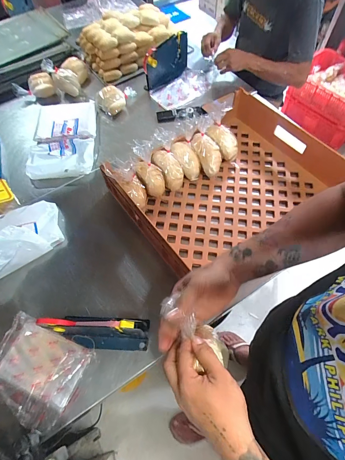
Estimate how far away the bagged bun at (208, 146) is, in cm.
79.2
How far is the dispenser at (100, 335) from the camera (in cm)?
58.4
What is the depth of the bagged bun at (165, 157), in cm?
78.3
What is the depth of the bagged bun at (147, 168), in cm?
75.1
